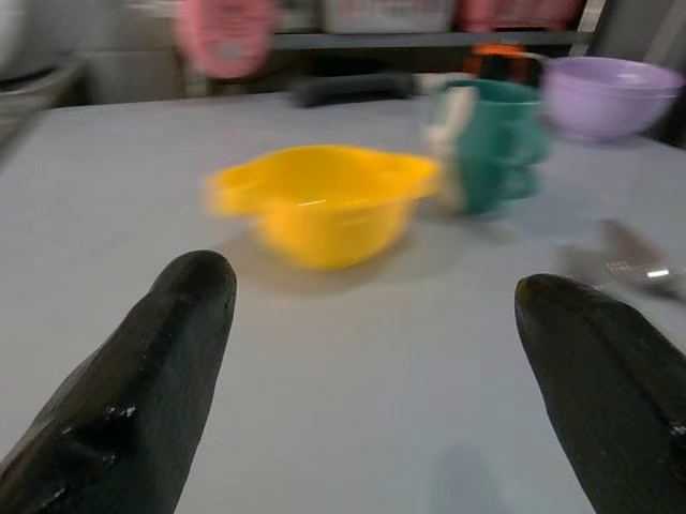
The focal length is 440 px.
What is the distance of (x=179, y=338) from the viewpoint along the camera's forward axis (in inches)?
2.68

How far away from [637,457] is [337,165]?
0.28 m

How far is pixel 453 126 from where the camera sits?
31.6cm

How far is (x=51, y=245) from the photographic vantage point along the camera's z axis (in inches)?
11.96

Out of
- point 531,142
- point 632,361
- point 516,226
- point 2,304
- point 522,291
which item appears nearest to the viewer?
point 632,361

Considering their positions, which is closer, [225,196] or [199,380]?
[199,380]

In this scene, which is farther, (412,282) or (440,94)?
(440,94)

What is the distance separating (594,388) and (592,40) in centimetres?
99.3

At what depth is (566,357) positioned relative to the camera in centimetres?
7.9

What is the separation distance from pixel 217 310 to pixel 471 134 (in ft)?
0.88

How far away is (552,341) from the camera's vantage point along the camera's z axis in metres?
0.09

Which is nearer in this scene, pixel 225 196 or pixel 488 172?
pixel 225 196

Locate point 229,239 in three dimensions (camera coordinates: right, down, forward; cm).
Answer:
(-8.4, -1.1, 31.3)

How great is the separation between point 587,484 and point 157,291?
8.2cm

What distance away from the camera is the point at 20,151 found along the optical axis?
1.519 feet

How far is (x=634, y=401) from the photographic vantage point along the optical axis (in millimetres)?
63

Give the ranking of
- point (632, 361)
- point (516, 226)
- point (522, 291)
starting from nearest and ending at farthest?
point (632, 361) < point (522, 291) < point (516, 226)

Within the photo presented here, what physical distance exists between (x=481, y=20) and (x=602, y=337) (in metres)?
0.84

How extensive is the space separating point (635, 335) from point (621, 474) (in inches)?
0.84

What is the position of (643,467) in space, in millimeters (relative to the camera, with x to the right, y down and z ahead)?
(42, 30, 61)

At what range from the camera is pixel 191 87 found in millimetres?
696

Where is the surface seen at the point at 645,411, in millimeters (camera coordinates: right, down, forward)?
(42, 22, 60)

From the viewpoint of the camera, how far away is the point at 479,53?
61.8 centimetres
